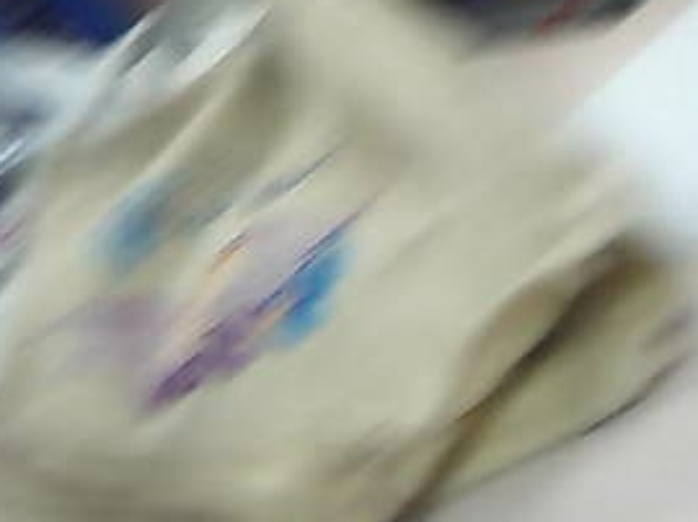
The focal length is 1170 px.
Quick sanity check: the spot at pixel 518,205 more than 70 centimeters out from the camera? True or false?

false

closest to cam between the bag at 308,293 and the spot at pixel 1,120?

the bag at 308,293

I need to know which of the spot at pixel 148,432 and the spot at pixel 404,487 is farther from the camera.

the spot at pixel 148,432

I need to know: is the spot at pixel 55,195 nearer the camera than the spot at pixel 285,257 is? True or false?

false

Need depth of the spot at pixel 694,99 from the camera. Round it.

approx. 49 centimeters

